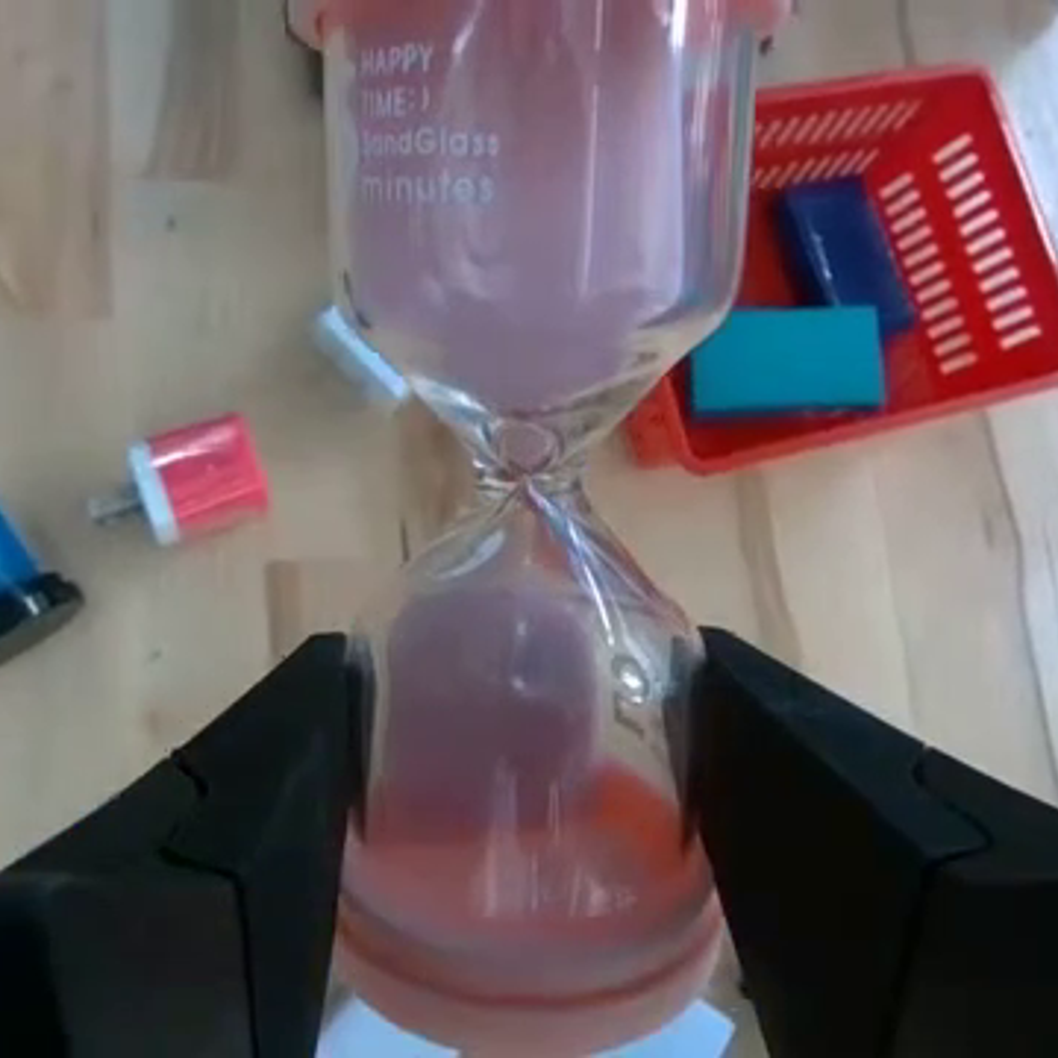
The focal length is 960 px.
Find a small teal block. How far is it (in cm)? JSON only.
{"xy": [792, 357], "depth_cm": 31.9}
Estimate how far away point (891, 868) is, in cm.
6.4
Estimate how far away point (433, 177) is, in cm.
8.5
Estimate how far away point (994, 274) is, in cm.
32.9
